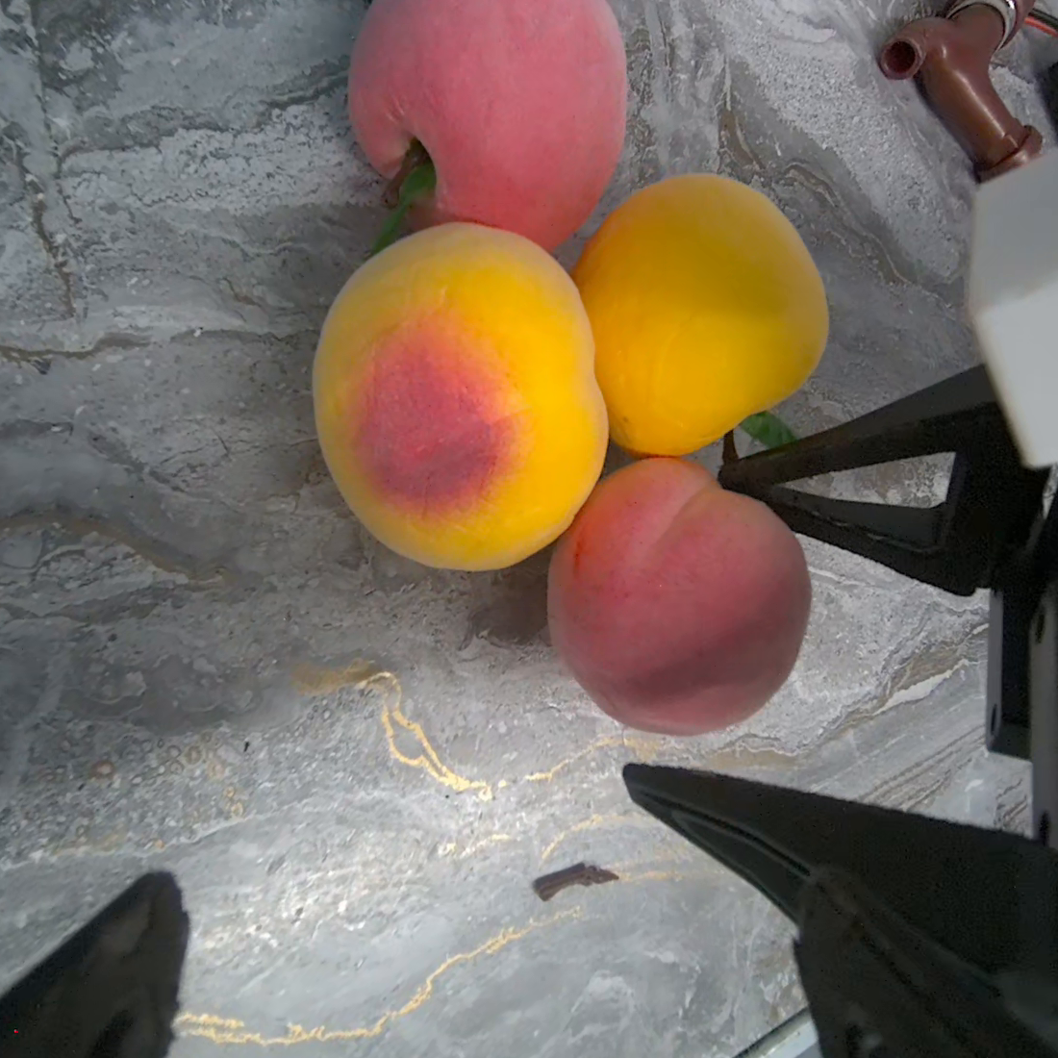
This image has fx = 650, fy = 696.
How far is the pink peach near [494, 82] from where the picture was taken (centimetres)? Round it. ~16 cm
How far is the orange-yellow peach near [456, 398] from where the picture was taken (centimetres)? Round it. ~14 cm
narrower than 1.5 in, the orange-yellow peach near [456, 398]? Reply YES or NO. NO
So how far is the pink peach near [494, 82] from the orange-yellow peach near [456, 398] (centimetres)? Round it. ~8 cm
